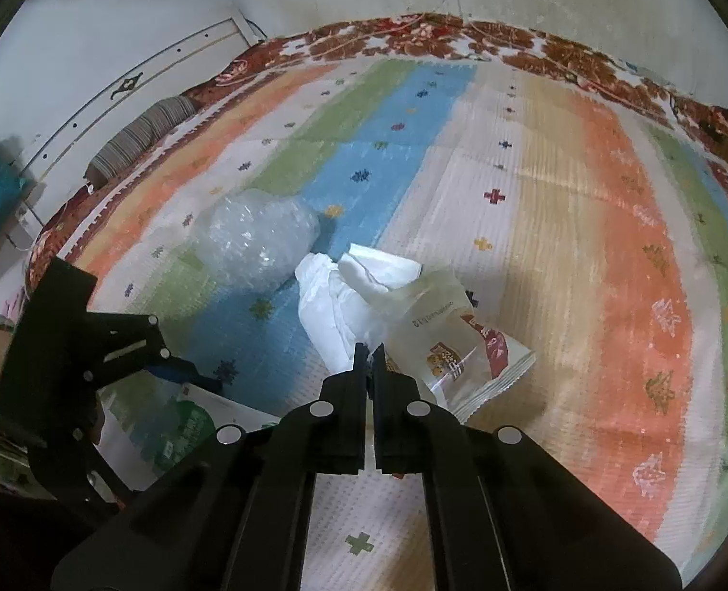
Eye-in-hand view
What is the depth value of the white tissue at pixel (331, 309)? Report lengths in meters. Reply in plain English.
The distance from the camera to the white tissue at pixel (331, 309) comes out to 0.171 m.
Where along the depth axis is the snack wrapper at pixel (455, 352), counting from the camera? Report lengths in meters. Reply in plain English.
In this image, the depth of the snack wrapper at pixel (455, 352) is roughly 0.131 m.
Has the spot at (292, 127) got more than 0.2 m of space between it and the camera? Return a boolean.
true
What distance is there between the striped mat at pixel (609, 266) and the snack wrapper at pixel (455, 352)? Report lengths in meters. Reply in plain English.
The snack wrapper at pixel (455, 352) lies at a distance from the striped mat at pixel (609, 266) of about 0.190 m.
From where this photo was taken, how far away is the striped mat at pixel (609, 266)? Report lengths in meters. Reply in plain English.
The camera sees the striped mat at pixel (609, 266) at a depth of 0.192 m.
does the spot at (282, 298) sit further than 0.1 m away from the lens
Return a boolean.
true
